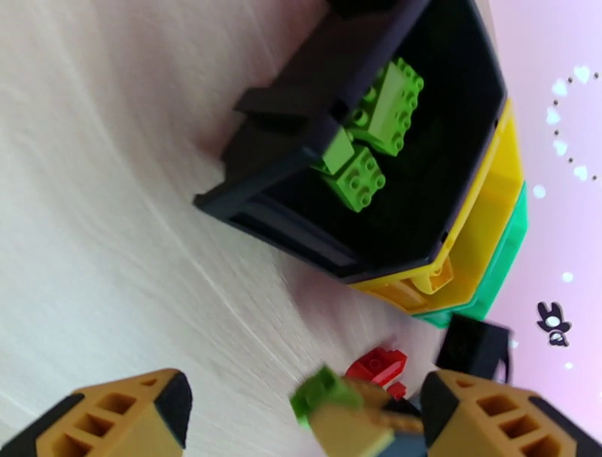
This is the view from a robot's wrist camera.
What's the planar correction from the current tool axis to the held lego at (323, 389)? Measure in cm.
Right by 1cm / down by 5cm
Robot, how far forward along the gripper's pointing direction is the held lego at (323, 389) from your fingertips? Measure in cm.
Approx. 4cm
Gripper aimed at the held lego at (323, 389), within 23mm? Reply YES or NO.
NO
